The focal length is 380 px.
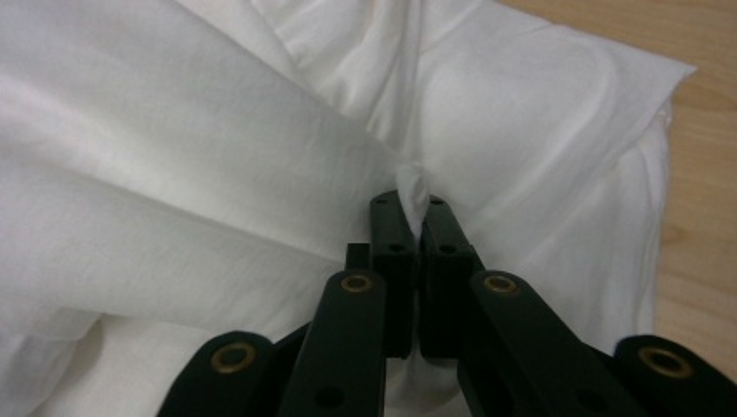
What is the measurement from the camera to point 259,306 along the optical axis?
0.316ft

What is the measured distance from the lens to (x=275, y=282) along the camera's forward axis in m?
0.10

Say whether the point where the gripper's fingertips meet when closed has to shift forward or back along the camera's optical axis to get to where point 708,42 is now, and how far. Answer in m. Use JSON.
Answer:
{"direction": "forward", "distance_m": 0.033}

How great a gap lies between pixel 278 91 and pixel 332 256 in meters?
0.05

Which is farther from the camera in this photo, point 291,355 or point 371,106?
point 371,106

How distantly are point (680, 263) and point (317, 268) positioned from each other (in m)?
0.10

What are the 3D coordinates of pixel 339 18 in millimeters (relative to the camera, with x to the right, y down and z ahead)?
(-11, -72, 143)

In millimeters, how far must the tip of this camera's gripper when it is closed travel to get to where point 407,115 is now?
38

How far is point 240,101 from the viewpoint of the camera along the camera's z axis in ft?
0.38

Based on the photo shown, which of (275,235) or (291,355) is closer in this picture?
(291,355)

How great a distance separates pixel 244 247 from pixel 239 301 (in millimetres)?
14

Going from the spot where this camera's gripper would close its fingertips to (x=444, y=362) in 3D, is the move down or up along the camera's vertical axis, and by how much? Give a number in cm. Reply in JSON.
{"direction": "down", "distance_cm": 2.7}

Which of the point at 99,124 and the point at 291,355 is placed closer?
the point at 291,355

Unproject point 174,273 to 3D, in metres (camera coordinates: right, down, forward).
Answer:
(-0.050, 0.017, 0.098)

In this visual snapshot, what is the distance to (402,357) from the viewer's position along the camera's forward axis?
0.08 meters

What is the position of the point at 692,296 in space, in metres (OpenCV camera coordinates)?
(0.090, 0.025, 0.104)

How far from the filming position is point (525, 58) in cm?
12.6

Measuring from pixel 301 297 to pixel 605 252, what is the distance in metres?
0.08

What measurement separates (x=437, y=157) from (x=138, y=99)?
95 mm

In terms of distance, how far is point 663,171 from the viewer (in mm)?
107

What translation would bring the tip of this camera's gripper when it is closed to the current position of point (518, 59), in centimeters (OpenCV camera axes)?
(4.2, -5.6, 1.3)

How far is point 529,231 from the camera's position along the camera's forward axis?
0.10 meters

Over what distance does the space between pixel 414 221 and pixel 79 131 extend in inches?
4.20

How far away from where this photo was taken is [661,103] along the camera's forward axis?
4.52 inches

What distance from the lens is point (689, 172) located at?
0.12 m
